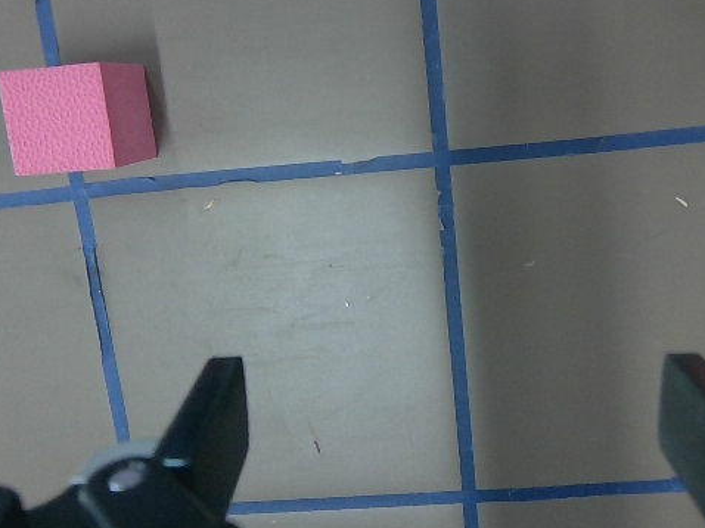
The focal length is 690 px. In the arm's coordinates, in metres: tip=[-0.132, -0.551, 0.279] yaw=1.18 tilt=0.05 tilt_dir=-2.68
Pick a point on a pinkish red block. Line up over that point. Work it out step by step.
Pinkish red block: at (74, 117)
Going straight down, the gripper lands at: (447, 182)
Offset right in the picture ≈ -0.206 m
Offset up in the picture ≈ 0.047 m
Picture right, in the arm's axes = (cos(yaw), sin(yaw)) = (cos(1.18), sin(1.18)) = (0.381, 0.925)
Picture up, in the arm's axes = (-sin(yaw), cos(yaw)) = (-0.925, 0.381)
Move = offset right × picture right + offset up × picture up = -0.206 × (0.381, 0.925) + 0.047 × (-0.925, 0.381) = (-0.122, -0.173) m
Target = tip + move = (-0.132, -0.551) + (-0.122, -0.173) = (-0.254, -0.724) m
Length of the move = √((-0.122)² + (-0.173)²) = 0.212 m
Already lined up (within 0.02 m)? 0.212 ≥ 0.02, so no
